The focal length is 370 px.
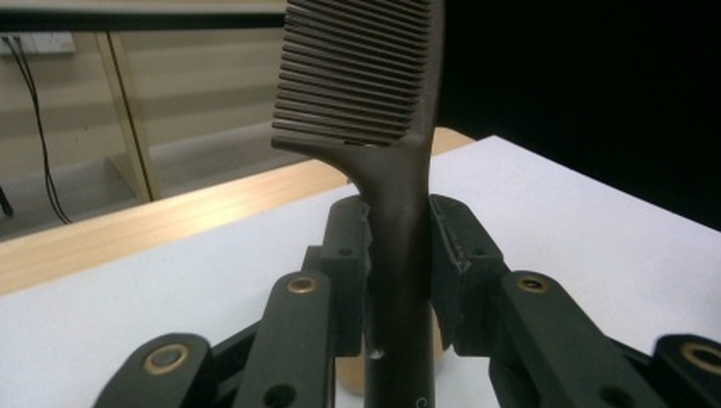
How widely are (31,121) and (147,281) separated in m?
1.139

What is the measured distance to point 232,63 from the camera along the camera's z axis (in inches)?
54.26

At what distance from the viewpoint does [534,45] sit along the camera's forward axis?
874 mm

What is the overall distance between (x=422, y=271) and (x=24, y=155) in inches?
55.72

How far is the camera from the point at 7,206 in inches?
52.36

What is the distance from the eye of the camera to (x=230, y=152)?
1800mm

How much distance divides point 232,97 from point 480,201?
128.2 centimetres

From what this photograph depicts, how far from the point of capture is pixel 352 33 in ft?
0.291

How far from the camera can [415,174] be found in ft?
0.291

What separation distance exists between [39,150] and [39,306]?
1145 millimetres

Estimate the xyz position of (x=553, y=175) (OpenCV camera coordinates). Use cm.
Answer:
(25.6, -3.8, 48.8)

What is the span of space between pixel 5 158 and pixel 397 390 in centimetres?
142.1

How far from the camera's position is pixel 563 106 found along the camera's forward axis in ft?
2.784

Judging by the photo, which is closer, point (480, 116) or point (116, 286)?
point (116, 286)

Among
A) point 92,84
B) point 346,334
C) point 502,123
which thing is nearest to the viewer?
point 346,334

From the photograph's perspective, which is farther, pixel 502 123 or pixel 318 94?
pixel 502 123

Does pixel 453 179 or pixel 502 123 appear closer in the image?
pixel 453 179

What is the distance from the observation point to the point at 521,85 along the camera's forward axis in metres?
0.928

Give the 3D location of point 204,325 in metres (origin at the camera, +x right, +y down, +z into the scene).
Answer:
(-0.105, 0.082, 0.248)

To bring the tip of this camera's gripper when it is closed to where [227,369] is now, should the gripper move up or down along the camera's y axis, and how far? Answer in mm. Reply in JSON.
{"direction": "down", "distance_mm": 21}

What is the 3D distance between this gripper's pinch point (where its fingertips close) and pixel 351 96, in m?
0.044

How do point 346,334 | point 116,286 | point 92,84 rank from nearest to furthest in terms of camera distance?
1. point 346,334
2. point 116,286
3. point 92,84

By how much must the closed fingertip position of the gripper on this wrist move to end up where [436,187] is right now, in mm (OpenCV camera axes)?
(78, -27, 316)

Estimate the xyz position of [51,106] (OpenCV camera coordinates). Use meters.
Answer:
(-0.905, -0.288, 1.072)

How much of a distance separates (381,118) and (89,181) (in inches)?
72.14

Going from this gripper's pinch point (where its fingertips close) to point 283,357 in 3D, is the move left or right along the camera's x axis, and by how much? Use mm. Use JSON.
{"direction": "left", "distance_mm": 20}

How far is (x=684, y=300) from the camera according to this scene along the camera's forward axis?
0.316 m
